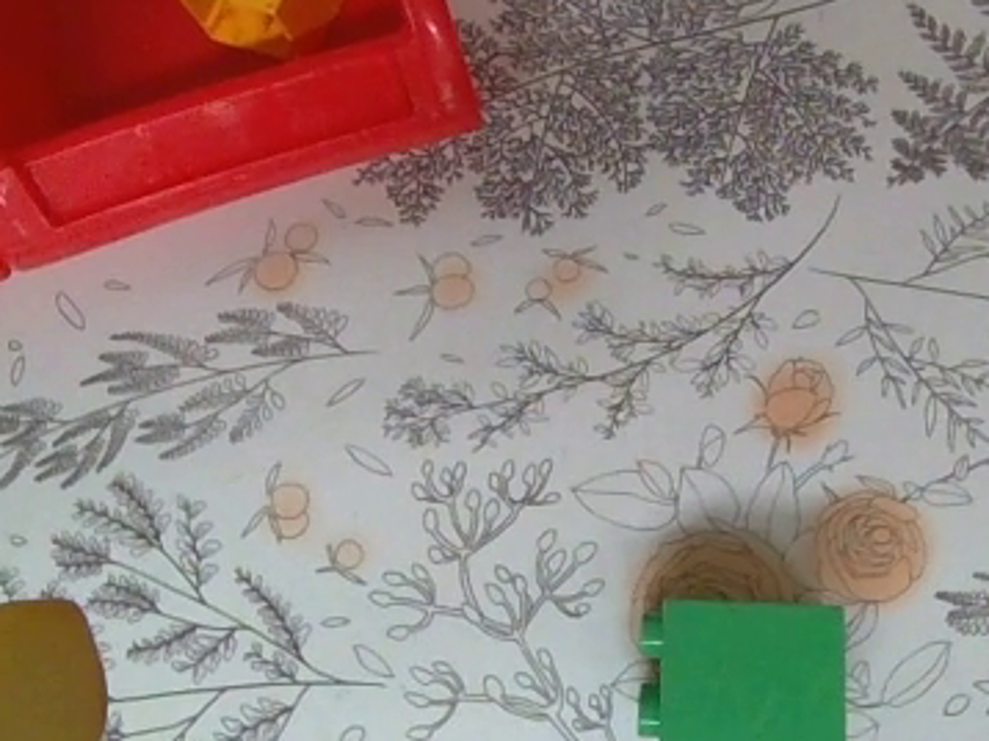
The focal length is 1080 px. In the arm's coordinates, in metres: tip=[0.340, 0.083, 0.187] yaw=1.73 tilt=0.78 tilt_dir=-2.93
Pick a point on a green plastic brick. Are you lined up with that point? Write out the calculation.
Green plastic brick: at (750, 681)
Where the gripper would land if lowered straight down: (672, 634)
Gap right in the picture: about 0.016 m
Gap up in the picture: about -0.010 m
Picture right, in the arm's axes = (cos(yaw), sin(yaw)) = (cos(1.73), sin(1.73)) = (-0.159, 0.987)
Picture up, in the arm's axes = (-sin(yaw), cos(yaw)) = (-0.987, -0.159)
Move = gap right * picture right + gap up * picture up = 0.016 * (-0.159, 0.987) + (-0.010) * (-0.987, -0.159) = (0.007, 0.017) m
Goal = tip + move = (0.340, 0.083) + (0.007, 0.017) = (0.347, 0.100) m
Length of the move = sqrt(0.007^2 + 0.017^2) = 0.018 m
Lined up (within 0.02 m)? 0.018 < 0.02, so yes
